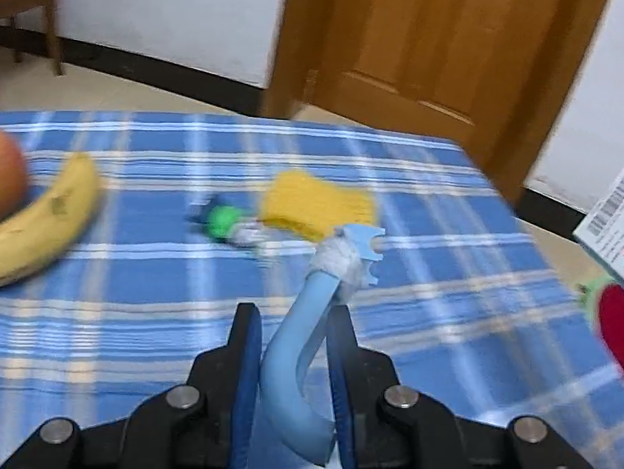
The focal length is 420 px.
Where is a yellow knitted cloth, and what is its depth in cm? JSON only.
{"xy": [301, 202], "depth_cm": 30.1}
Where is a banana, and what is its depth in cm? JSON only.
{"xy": [14, 248], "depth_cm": 19.5}
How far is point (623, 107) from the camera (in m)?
1.05
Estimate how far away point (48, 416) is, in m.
0.16
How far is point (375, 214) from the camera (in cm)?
31.2
